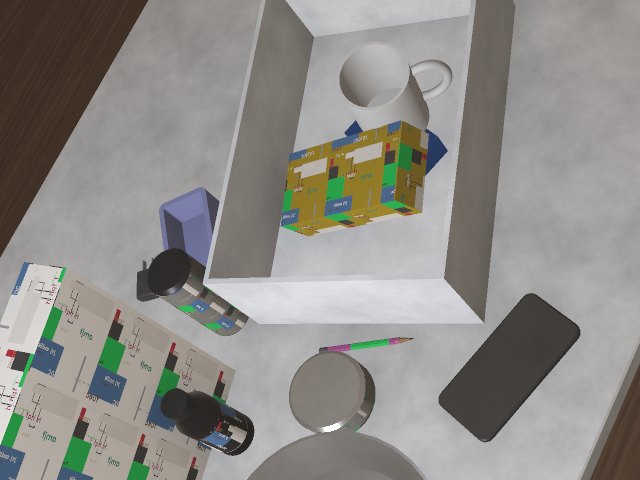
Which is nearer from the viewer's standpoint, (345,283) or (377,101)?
(345,283)

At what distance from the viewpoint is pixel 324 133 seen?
1.23 meters

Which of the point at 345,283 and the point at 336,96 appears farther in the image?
the point at 336,96

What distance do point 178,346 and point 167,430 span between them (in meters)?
0.09

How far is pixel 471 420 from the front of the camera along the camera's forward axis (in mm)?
1005

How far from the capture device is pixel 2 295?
1.36m

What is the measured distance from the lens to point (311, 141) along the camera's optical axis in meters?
1.24

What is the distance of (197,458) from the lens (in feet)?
3.63

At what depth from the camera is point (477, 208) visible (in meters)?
1.04

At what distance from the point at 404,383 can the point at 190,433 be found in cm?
21.9

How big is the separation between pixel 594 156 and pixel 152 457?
1.763ft

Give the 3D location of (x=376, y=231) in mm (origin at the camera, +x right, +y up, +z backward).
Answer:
(61, 9, -1145)

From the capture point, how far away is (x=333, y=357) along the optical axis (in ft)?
3.50

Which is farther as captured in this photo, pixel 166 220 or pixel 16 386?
pixel 166 220

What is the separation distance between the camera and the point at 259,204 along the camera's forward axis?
1.17 metres

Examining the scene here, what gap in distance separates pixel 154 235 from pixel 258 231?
0.18m

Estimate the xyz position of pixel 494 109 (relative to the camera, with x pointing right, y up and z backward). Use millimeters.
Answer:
(183, 137, -1106)

